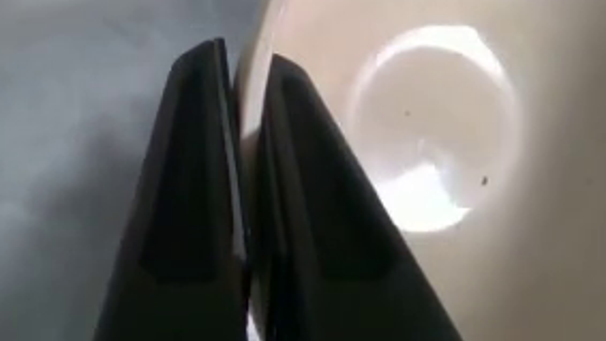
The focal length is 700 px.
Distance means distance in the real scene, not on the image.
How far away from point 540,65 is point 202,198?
12.3 cm

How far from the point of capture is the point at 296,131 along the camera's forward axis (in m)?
0.098

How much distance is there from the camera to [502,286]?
0.184 meters

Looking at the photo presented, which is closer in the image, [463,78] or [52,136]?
[463,78]

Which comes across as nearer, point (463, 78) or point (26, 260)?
point (463, 78)

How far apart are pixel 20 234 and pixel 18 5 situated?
293 mm

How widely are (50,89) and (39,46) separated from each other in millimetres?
47

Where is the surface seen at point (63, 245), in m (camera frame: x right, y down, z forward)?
(-0.248, 0.079, 0.704)

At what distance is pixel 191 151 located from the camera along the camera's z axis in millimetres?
93

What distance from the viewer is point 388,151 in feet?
0.586

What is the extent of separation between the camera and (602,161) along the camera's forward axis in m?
0.186

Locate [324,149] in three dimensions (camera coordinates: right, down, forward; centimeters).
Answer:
(0.2, -0.3, 9.6)

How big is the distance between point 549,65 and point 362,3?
0.054 m

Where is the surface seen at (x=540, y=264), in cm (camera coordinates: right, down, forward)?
(5.7, 2.3, 18.6)

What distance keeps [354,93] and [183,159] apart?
88 millimetres

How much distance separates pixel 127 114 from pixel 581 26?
601 millimetres

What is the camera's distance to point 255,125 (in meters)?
0.104

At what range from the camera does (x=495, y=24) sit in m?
0.180

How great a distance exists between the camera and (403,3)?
0.555 feet

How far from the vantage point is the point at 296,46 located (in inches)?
5.77
